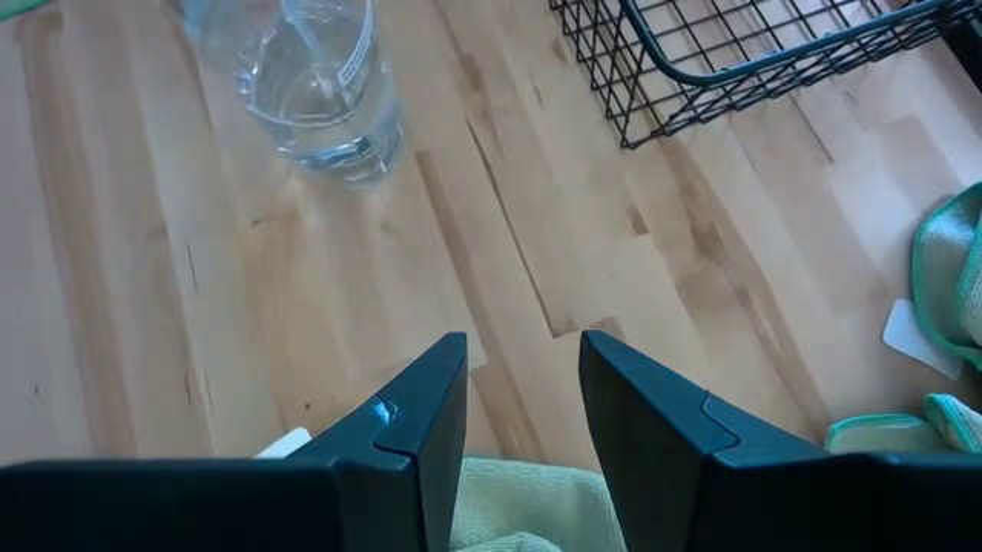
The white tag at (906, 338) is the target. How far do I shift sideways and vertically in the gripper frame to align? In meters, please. right: 0.256 meters; down: 0.094 meters
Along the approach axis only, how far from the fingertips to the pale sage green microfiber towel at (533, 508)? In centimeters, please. 12.4 centimeters
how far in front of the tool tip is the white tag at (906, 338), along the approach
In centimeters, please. 18.7 centimeters
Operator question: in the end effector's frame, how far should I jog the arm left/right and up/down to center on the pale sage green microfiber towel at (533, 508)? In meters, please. right: 0.015 meters; down: 0.169 meters
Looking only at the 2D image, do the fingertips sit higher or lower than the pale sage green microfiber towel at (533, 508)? higher
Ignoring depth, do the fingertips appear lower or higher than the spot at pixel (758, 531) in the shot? higher
